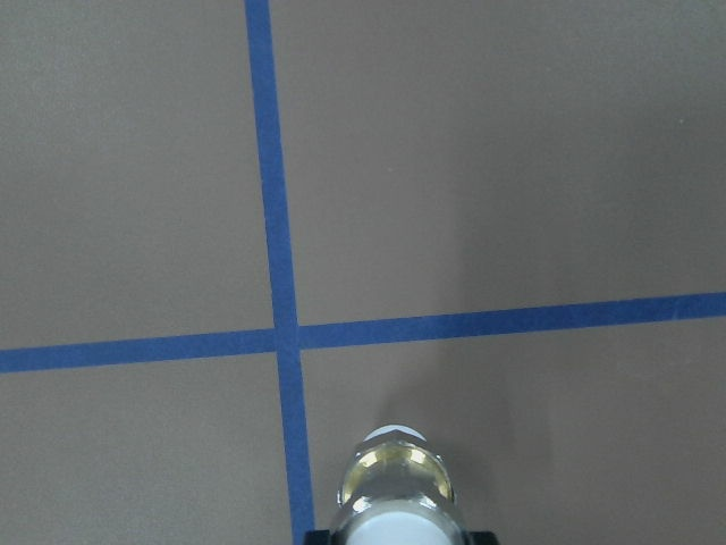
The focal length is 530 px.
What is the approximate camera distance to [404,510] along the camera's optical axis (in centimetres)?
15.1

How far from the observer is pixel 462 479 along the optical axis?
0.22 metres

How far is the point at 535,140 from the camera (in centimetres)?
21.6

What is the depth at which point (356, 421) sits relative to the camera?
22.3cm

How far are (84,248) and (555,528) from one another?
9.12 inches

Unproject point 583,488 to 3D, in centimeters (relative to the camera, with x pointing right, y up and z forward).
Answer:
(9.2, -9.0, 22.0)

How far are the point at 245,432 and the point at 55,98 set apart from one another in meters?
0.16

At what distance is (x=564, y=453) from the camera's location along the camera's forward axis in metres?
0.22

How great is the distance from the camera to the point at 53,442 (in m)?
0.23

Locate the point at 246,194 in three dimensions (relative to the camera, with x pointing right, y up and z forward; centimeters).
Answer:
(-4.9, 3.3, 22.0)

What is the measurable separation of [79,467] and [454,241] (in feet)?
0.62

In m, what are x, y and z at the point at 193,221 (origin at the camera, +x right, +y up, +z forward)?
(-0.071, 0.022, 0.221)

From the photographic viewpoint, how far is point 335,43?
0.22 metres

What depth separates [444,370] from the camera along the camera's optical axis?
0.723 ft

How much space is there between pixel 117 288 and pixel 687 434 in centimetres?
24.7

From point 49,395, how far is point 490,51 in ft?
0.78

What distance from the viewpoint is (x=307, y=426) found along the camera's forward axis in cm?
22.3

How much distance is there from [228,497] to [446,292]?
12.8 cm
